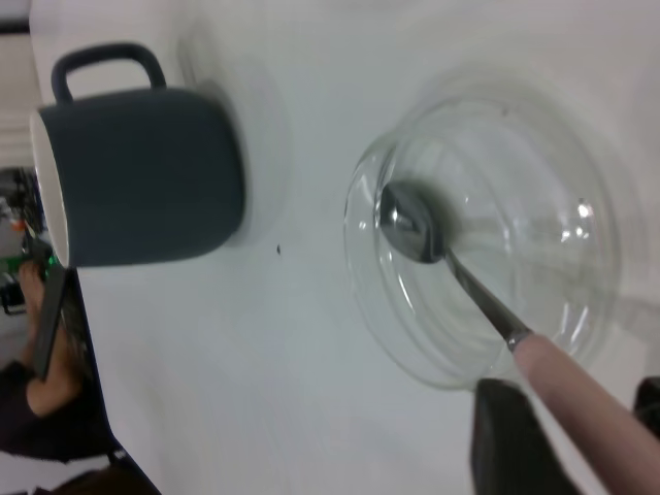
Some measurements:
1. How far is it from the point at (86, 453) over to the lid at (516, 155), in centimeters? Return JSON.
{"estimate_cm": 186.6}
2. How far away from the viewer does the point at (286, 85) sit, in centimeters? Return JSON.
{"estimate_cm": 26.2}
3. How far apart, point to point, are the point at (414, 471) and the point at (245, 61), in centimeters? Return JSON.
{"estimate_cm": 19.2}
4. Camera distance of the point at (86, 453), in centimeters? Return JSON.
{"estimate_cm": 178.3}
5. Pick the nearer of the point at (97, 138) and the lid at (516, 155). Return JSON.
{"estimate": "lid at (516, 155)"}
